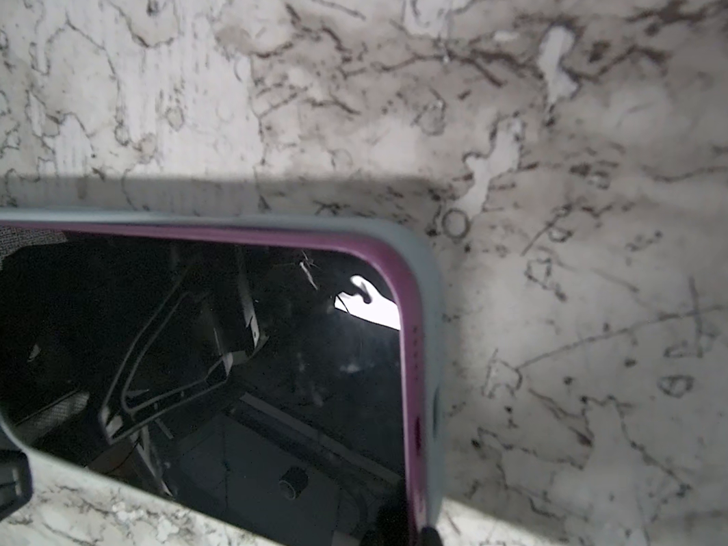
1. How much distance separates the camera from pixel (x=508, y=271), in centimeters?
8.6 centimeters
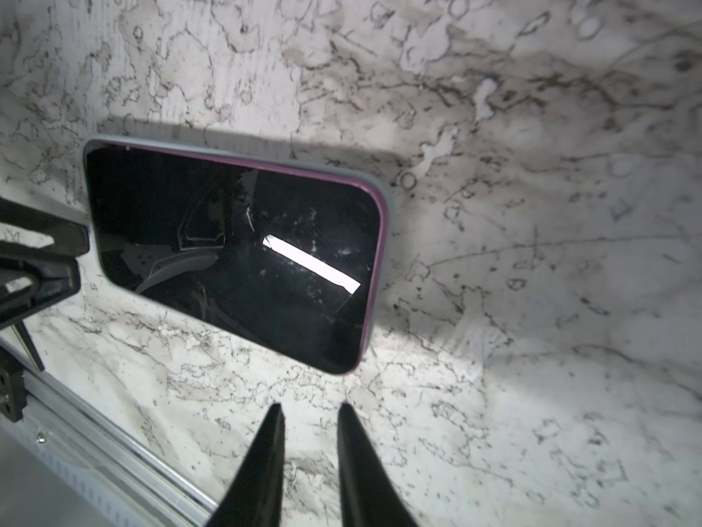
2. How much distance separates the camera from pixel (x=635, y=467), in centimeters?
11.8 centimeters
